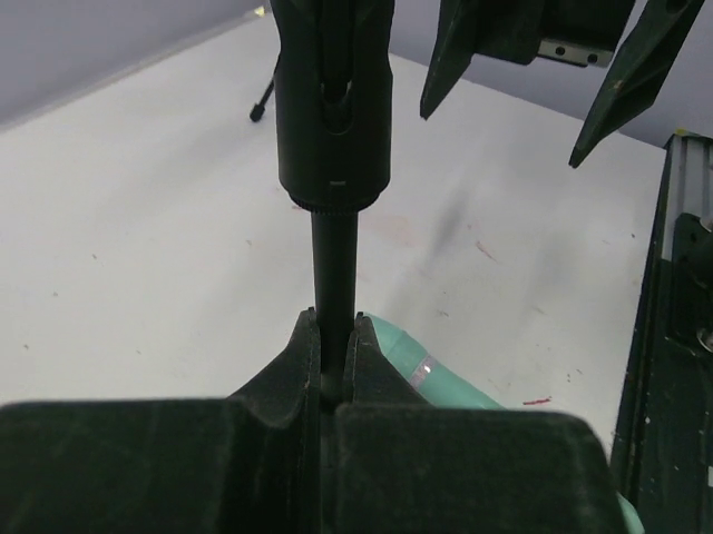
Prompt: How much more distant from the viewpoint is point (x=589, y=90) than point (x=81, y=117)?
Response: 4.4 inches

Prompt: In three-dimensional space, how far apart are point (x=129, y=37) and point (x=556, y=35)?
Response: 23.6 inches

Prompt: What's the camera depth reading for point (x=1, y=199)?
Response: 17.2 inches

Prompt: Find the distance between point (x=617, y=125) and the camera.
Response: 9.4 inches

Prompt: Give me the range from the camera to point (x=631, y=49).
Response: 8.3 inches

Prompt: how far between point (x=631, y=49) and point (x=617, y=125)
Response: 1.6 inches

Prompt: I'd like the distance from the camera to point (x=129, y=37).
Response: 24.3 inches

